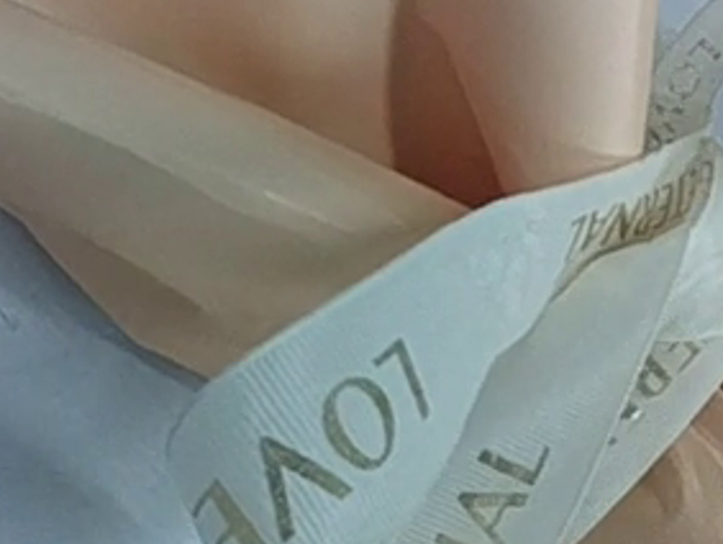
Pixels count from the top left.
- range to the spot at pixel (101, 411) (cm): 17.0
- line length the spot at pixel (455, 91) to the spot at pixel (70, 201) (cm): 6.6
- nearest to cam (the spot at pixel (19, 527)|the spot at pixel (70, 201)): spot at pixel (70, 201)
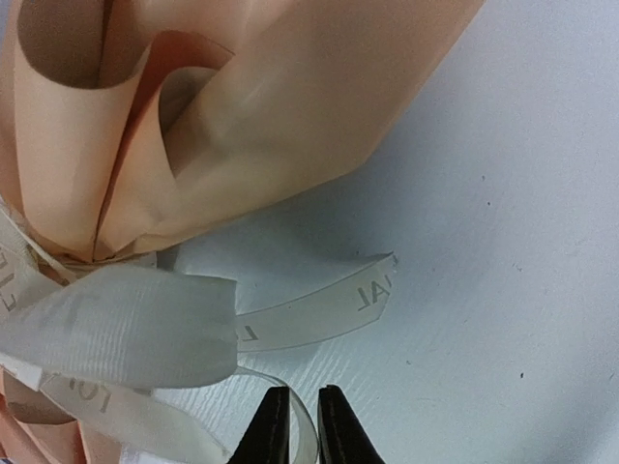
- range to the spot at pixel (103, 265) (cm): 9.9
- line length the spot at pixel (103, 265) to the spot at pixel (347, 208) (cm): 10.4
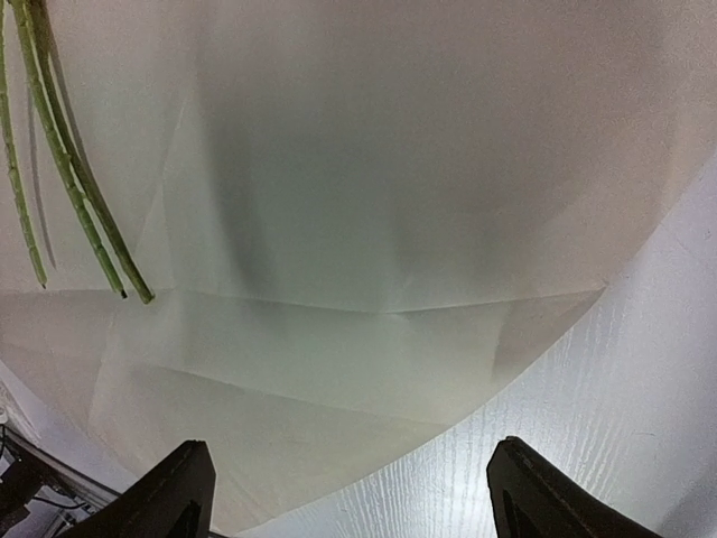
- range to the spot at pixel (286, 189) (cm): 11.5
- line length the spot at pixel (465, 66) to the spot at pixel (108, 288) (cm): 17.6
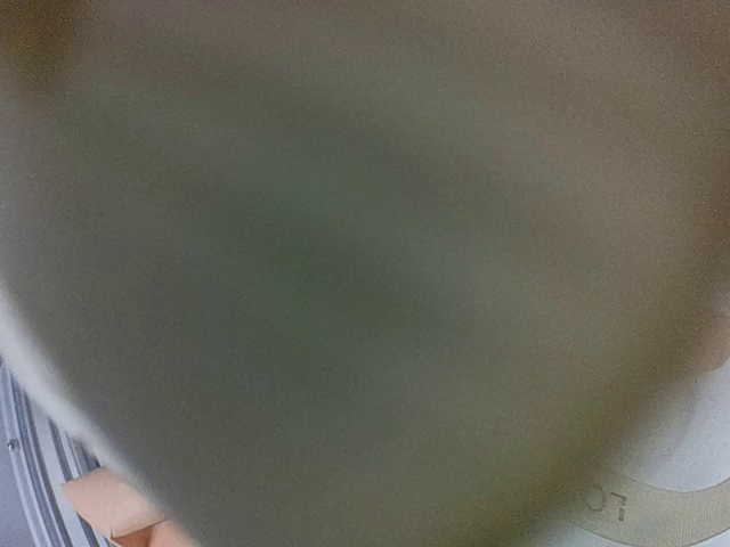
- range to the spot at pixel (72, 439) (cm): 20.6
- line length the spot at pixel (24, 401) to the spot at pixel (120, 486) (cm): 21.3
